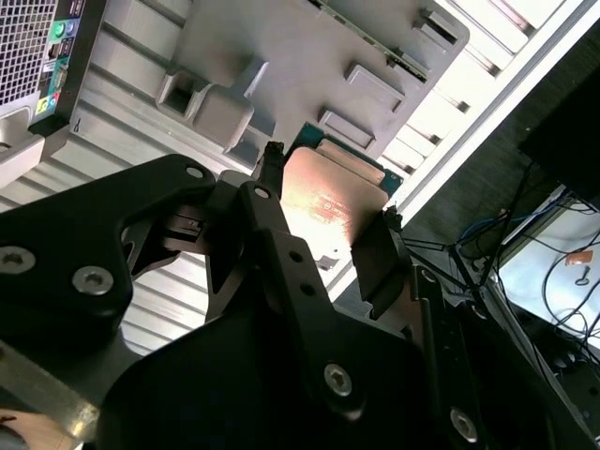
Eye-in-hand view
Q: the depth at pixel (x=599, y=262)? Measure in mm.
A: 1328 mm
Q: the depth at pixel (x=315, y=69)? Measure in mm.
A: 338 mm
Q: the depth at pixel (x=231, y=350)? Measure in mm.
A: 67 mm
